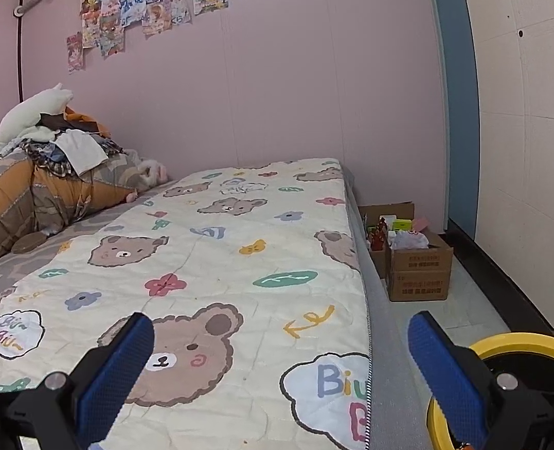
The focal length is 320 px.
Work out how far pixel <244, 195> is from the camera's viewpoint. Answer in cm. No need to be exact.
Approx. 118 cm
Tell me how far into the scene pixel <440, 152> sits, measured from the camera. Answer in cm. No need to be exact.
Approx. 161 cm
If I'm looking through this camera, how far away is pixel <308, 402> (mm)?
Approx. 275 mm
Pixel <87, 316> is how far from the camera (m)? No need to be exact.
Approx. 0.47 m
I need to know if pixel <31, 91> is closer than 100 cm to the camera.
No
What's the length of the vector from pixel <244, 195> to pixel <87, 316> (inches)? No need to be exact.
Approx. 31 in
